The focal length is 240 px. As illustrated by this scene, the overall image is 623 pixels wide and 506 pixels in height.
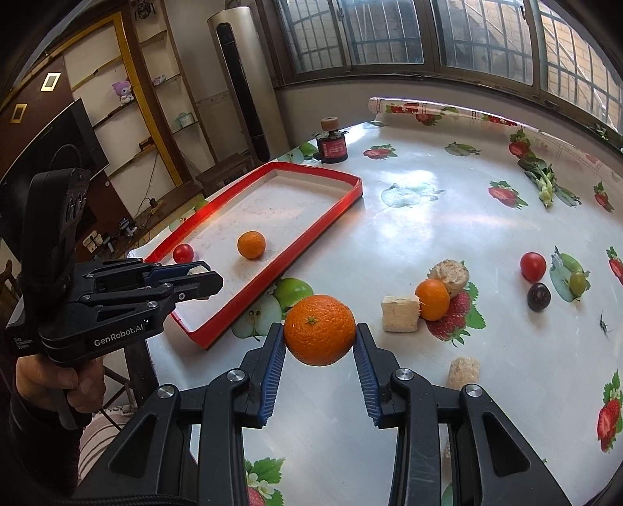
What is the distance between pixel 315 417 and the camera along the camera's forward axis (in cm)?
16.0

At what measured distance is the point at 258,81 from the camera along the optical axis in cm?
143.2

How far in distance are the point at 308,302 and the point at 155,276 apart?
0.438 feet

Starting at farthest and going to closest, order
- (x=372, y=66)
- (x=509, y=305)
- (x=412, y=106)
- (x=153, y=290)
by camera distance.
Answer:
(x=372, y=66) > (x=412, y=106) > (x=509, y=305) > (x=153, y=290)

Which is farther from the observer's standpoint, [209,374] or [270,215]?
[270,215]

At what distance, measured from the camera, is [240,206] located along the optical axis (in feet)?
1.273

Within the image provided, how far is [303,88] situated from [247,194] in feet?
5.700

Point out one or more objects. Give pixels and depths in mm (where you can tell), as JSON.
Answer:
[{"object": "dark plum", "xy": [538, 297]}, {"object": "red tomato", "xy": [532, 266]}, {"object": "green fruit", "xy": [577, 281]}, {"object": "tray", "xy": [298, 202], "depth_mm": 355}]

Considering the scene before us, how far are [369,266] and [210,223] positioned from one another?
0.275 metres

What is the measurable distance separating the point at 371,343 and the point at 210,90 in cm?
237.9

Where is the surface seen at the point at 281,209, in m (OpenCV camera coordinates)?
(-0.055, -0.088, 0.351)

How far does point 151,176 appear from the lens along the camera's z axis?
5.206 ft

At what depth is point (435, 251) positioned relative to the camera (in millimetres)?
246

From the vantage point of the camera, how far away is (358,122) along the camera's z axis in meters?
1.480

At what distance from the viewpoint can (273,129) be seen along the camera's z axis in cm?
176.9

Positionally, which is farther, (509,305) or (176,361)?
(176,361)

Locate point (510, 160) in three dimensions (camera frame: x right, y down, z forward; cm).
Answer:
(43.0, -24.0, 36.4)

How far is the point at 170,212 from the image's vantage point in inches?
59.21
